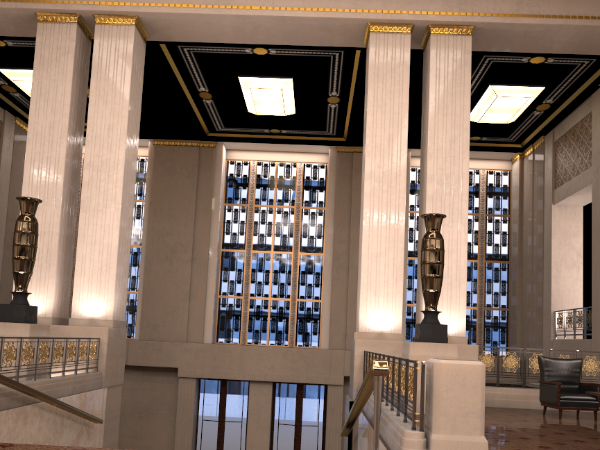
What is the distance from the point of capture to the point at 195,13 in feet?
35.4

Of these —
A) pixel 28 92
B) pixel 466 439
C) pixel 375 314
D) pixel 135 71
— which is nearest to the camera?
pixel 466 439

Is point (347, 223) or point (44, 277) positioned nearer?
point (44, 277)

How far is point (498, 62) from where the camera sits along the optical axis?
12380mm

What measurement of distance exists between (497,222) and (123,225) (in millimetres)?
11224

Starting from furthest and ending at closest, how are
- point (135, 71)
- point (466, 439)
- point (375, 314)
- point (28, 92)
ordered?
point (28, 92) → point (135, 71) → point (375, 314) → point (466, 439)

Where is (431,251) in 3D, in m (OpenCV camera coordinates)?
(1.85, 0.37, 8.65)

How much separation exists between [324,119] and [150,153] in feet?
17.0

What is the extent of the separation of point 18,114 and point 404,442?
49.0 ft

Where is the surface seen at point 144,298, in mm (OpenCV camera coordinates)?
(-4293, 2024, 16746)

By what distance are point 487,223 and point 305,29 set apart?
9003 millimetres

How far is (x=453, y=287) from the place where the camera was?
9.96 meters

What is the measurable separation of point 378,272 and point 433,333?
1.88 m

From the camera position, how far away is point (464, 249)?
1007cm

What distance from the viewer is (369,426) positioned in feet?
22.2

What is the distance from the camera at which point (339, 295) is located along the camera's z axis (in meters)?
16.7

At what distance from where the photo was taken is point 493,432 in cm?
651

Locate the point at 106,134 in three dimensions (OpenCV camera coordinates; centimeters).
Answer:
(-330, -153, 1058)

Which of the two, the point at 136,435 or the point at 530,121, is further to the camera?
the point at 136,435

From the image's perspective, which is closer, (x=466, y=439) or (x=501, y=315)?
(x=466, y=439)

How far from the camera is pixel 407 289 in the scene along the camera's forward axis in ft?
56.7

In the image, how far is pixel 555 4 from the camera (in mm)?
10638

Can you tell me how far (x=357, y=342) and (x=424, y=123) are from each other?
4.03 meters
